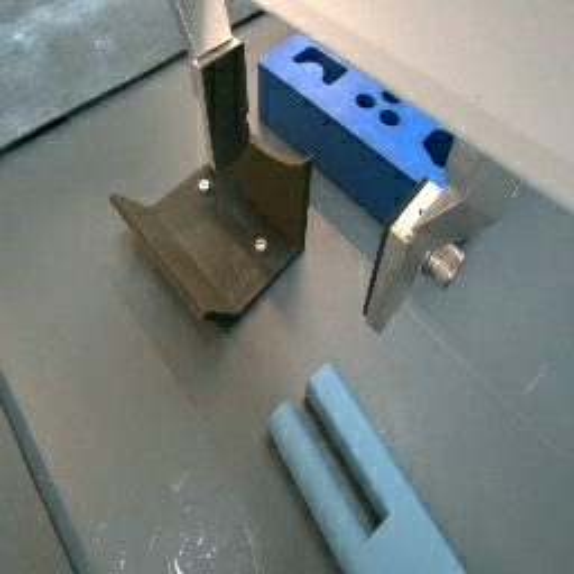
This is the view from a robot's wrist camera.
(1) Please give distance of the dark fixture at pixel (x=214, y=236) from the bright-blue board at pixel (x=348, y=135).
Solution: approximately 13.3 cm
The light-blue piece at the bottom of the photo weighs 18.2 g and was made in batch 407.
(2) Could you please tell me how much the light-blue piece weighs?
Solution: The light-blue piece weighs 18.2 g.
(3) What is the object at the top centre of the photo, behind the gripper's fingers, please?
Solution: A blue block with shaped holes
(4) Depth of the surface at (x=397, y=245) from the viewer?
Solution: approximately 11.2 cm
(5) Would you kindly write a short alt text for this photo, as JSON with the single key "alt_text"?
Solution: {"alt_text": "A robot gripper above a grey surface with a dark angled bracket, a blue block with cut-outs and a light-blue forked piece."}
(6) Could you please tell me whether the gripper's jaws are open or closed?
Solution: The gripper's jaws are open, with a wide gap between them.
